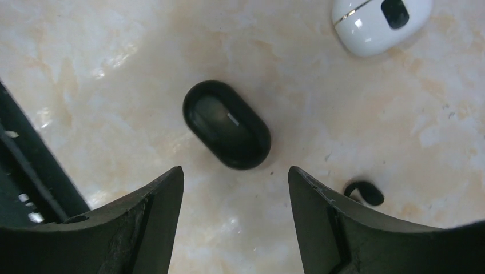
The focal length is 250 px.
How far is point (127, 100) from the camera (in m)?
0.181
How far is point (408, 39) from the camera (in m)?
0.164
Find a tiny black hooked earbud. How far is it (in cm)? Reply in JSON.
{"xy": [364, 192], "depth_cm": 17.1}
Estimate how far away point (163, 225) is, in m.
0.109
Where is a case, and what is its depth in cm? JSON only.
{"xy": [227, 124], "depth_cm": 15.5}
